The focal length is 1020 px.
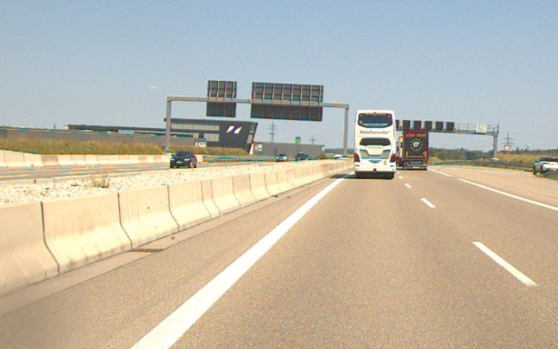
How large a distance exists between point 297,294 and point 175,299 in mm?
1306

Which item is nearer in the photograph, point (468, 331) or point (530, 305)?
point (468, 331)

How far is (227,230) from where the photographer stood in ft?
65.4

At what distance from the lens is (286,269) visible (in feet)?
44.6

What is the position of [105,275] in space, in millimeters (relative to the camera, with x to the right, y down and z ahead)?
(-2108, 1172, 12912)

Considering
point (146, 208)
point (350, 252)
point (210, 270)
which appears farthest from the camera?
point (146, 208)

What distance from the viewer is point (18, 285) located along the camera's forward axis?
11.4 meters

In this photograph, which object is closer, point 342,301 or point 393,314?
point 393,314

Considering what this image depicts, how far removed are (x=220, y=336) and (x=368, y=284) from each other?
3769 millimetres

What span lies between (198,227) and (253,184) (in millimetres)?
11231

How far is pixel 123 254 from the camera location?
50.8 feet

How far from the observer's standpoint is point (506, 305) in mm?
10369

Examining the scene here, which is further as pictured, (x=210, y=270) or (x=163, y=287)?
(x=210, y=270)

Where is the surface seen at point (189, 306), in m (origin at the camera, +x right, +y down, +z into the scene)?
(-0.87, 1.23, 10.28)

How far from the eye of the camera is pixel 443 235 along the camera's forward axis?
1910 cm

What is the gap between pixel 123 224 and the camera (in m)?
16.3

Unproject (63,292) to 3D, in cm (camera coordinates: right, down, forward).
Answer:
(-227, 120, 1124)

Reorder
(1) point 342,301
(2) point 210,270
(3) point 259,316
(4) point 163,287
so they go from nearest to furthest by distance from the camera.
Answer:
(3) point 259,316 < (1) point 342,301 < (4) point 163,287 < (2) point 210,270

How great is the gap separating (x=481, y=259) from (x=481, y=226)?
6944mm

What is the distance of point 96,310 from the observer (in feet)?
32.8

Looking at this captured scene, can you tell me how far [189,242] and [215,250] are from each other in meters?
1.52

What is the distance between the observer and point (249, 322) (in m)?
9.25

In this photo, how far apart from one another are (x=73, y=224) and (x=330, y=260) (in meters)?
3.54
